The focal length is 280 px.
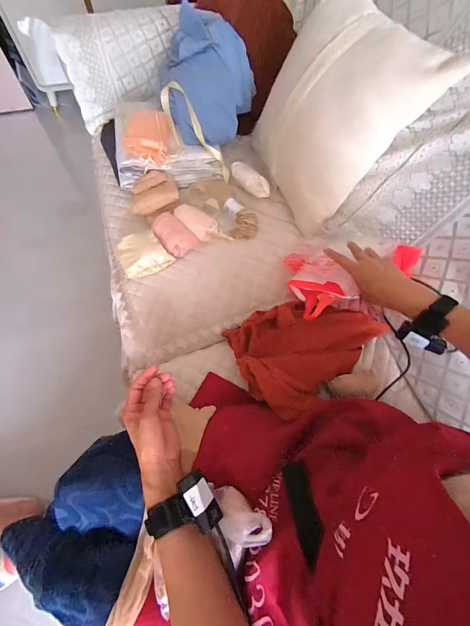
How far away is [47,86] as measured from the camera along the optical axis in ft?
5.449

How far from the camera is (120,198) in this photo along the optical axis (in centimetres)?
76.2

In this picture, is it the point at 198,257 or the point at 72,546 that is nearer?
the point at 72,546

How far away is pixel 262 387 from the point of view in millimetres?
480

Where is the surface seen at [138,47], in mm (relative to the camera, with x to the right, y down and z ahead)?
(-299, -824, 874)

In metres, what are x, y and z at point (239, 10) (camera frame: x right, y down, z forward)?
(0.013, -0.811, 0.756)

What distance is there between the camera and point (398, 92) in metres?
0.492

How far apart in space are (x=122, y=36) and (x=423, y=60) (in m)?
0.867

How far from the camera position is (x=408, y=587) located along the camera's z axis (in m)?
0.186

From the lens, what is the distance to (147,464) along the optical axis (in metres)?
0.393

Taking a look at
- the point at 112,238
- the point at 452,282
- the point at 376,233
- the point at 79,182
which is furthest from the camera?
the point at 79,182

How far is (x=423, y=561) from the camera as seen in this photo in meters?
0.187

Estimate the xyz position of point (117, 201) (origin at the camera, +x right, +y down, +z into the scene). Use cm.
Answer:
(-31.6, -30.1, 76.1)

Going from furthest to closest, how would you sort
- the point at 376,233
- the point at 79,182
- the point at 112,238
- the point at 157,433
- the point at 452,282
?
the point at 79,182 → the point at 112,238 → the point at 376,233 → the point at 452,282 → the point at 157,433

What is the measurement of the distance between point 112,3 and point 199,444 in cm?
213.5

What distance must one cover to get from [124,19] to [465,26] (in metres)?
0.879

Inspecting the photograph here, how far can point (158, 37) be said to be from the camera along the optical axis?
0.870 meters

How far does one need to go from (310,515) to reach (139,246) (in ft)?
1.935

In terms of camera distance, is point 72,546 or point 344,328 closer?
point 72,546

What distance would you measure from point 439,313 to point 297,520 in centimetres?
34.3

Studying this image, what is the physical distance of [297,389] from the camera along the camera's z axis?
1.600ft

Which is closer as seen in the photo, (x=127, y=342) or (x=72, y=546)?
(x=72, y=546)

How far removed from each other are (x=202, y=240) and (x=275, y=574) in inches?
23.82
